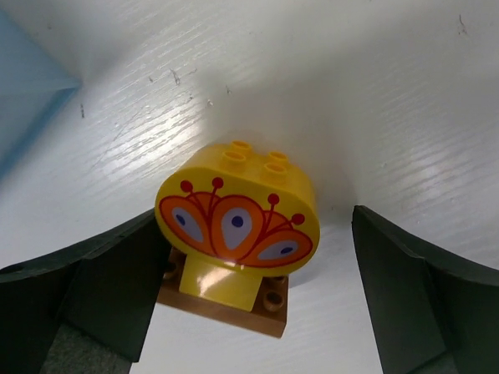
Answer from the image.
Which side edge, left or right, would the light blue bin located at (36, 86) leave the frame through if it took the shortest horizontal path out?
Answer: left
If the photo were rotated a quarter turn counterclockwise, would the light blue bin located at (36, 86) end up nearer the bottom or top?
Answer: bottom
